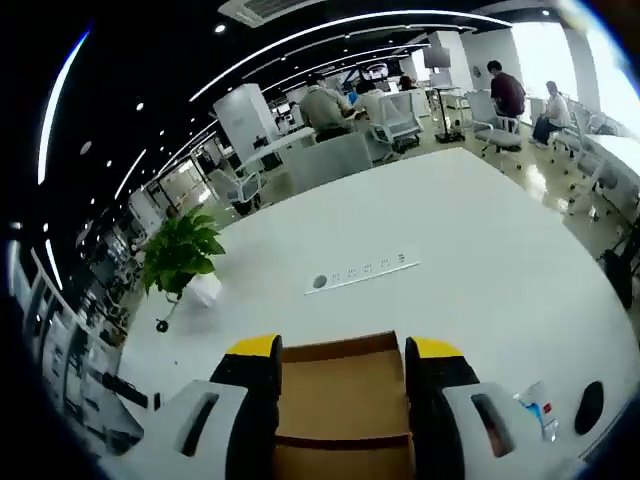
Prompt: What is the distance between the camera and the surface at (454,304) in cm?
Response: ~28.8cm

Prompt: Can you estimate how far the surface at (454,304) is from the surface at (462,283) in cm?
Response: ~3.9cm

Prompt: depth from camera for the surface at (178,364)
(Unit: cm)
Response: ~49.5cm

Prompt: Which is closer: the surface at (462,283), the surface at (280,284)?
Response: the surface at (462,283)

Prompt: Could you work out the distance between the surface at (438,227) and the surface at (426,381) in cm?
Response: ~37.9cm

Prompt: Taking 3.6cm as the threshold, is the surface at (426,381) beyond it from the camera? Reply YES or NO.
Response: YES

